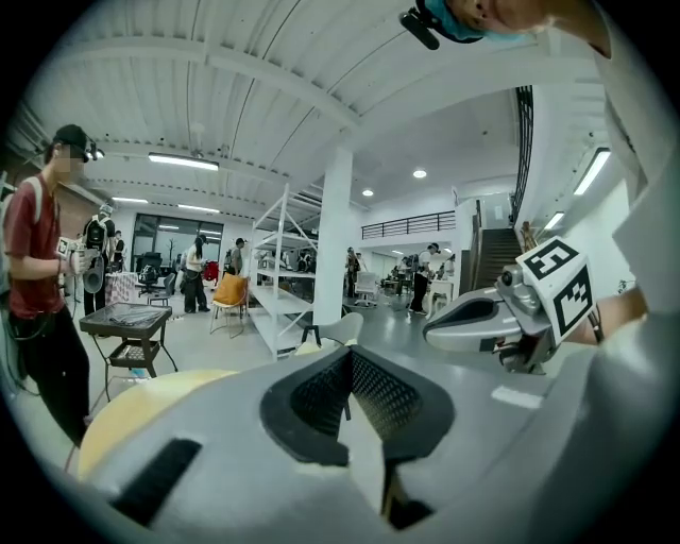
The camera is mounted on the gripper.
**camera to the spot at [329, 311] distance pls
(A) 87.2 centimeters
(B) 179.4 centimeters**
B

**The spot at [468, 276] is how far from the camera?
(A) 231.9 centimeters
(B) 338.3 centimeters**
A

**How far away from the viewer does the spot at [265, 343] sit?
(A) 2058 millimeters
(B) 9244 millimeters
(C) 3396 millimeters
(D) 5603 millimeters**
A

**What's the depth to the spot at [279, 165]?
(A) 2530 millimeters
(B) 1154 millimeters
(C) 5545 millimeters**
A

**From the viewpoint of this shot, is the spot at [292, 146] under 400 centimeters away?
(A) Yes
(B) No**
A

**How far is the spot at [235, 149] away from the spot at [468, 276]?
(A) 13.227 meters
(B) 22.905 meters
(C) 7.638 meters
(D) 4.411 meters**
D

